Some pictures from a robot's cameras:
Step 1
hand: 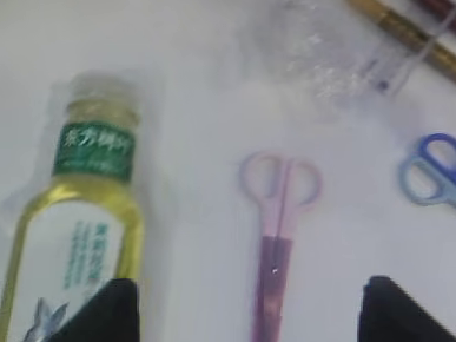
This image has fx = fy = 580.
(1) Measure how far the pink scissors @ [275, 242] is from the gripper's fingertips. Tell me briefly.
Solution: Estimated at 0.228 m.
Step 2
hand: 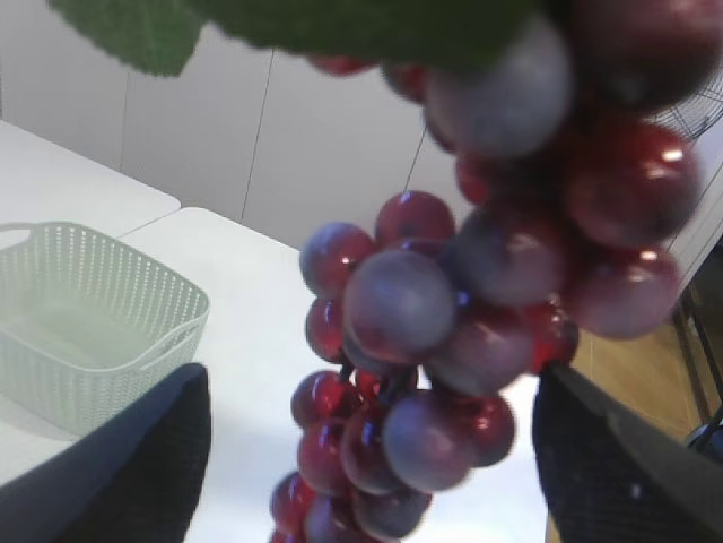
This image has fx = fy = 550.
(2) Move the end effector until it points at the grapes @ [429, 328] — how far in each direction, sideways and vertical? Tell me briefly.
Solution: Move 0.009 m right and 0.028 m up to align with the grapes @ [429, 328].
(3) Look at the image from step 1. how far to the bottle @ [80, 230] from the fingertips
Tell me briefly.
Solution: About 0.167 m from the bottle @ [80, 230].
